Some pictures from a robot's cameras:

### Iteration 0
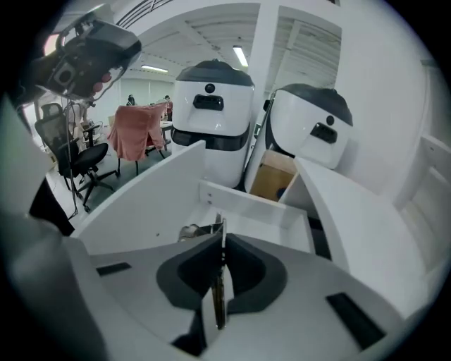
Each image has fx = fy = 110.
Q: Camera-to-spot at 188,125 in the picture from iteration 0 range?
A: around 57 cm

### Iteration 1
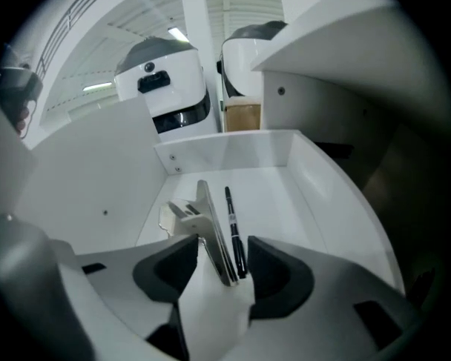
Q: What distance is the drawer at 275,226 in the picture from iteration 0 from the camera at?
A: around 28 cm
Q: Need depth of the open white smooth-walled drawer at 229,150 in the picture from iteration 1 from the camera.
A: around 22 cm
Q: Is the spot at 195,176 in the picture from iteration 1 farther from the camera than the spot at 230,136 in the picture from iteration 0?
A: no
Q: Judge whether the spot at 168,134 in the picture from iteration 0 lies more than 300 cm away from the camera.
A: no
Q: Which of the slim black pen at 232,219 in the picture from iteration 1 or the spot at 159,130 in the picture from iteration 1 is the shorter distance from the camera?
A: the slim black pen at 232,219 in the picture from iteration 1
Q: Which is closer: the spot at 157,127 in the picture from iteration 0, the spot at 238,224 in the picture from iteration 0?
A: the spot at 238,224 in the picture from iteration 0
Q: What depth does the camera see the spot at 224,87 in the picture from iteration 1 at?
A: around 56 cm
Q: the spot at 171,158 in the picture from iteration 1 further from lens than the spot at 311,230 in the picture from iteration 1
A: yes
